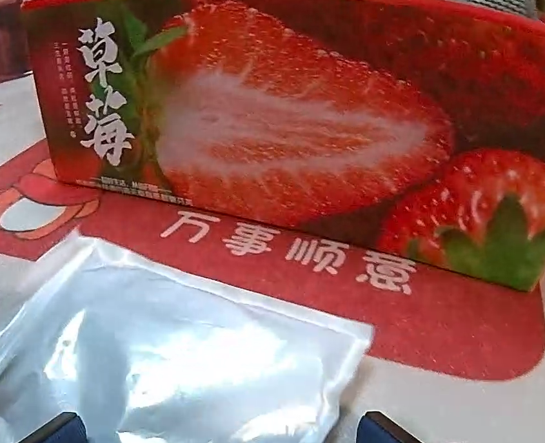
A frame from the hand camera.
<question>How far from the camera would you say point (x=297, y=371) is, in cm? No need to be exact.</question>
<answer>14 centimeters</answer>
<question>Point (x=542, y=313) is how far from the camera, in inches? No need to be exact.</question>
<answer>8 inches</answer>
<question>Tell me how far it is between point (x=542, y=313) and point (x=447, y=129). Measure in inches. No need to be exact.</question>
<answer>4 inches</answer>
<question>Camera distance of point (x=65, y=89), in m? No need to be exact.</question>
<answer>0.26 meters</answer>
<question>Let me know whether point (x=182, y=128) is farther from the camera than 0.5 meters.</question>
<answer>No</answer>
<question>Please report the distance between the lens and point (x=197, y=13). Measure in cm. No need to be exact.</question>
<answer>21 centimeters</answer>
